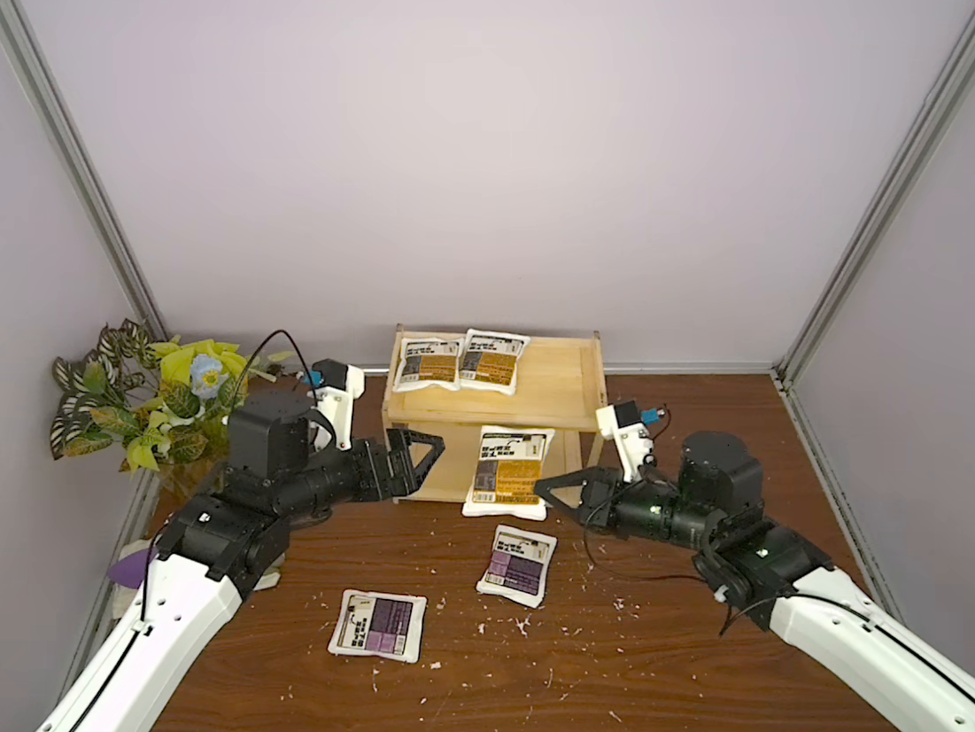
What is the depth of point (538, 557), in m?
0.974
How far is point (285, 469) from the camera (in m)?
0.555
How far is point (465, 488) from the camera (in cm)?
77.2
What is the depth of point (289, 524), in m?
0.553
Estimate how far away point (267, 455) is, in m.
0.530
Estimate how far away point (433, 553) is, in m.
0.992
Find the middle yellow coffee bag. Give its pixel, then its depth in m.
(490, 359), 0.930 m
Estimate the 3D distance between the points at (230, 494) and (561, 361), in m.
0.553
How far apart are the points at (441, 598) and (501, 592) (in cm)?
8.9
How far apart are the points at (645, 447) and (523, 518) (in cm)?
15.6
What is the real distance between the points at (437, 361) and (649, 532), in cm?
41.1
